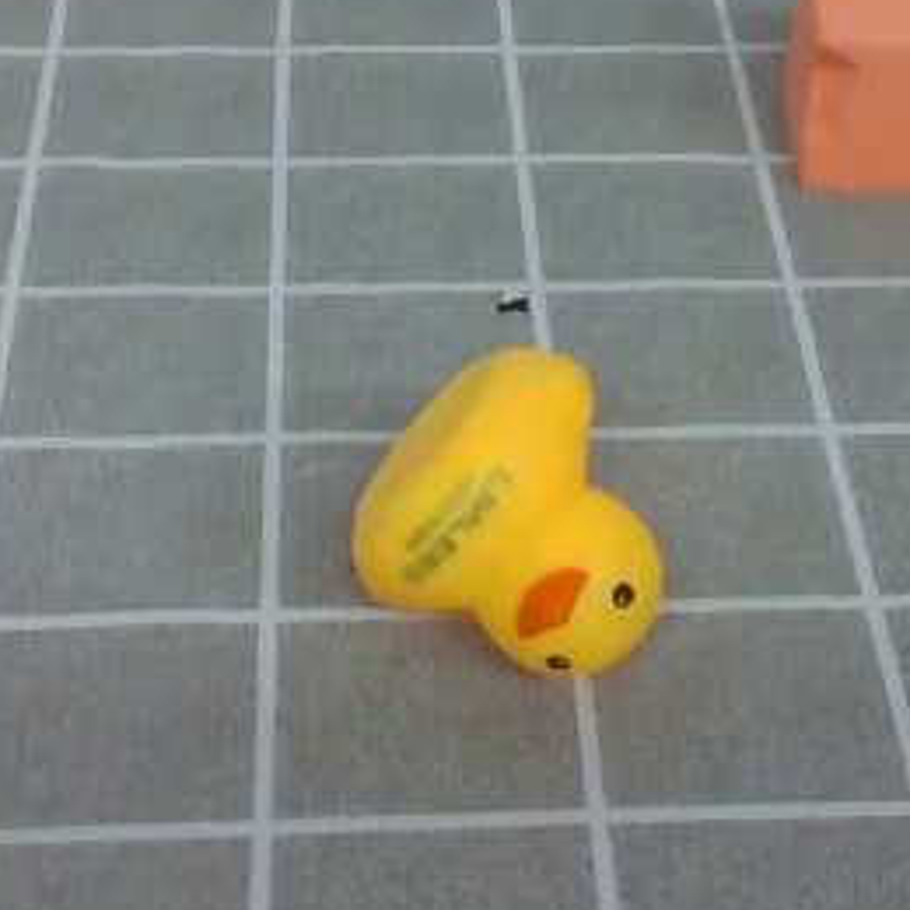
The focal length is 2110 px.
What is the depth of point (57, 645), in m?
0.34
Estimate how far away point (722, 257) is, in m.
0.41
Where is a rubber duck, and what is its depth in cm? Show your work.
Pixel: (484, 523)
Opposite edges: (396, 445), (661, 564)
Size in the image = sqrt((661 - 396)^2 + (564 - 445)^2) = 290 px
Physical size: about 4.7 cm
Distance = focal length * physical size / size in the image = 2110 * 4.7 / 290 = 34.2 cm
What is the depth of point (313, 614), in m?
0.34
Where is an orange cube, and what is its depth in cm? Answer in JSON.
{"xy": [894, 75], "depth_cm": 41.3}
